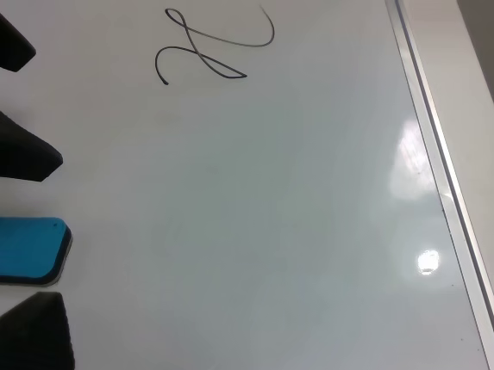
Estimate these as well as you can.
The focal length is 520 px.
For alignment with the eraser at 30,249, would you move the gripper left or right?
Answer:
left
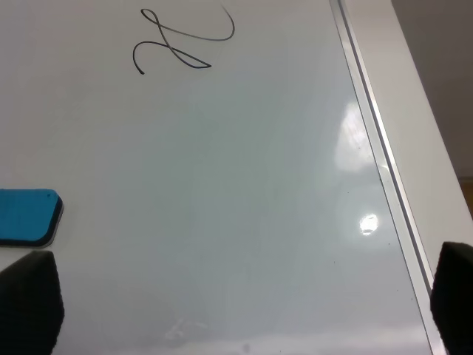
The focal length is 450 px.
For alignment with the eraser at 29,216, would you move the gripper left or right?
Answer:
left
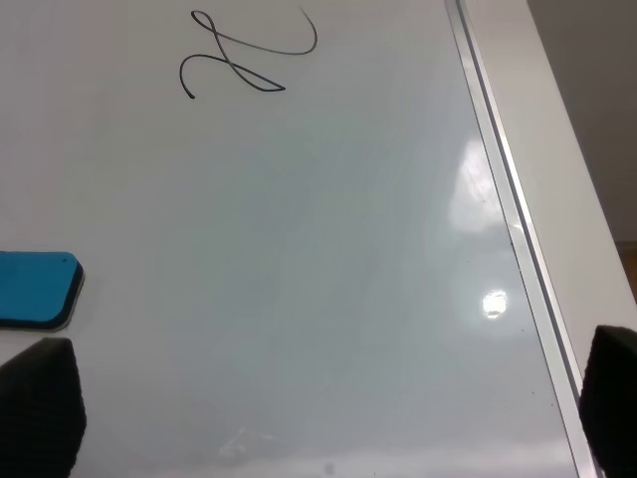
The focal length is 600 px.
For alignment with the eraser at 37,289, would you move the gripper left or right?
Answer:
left
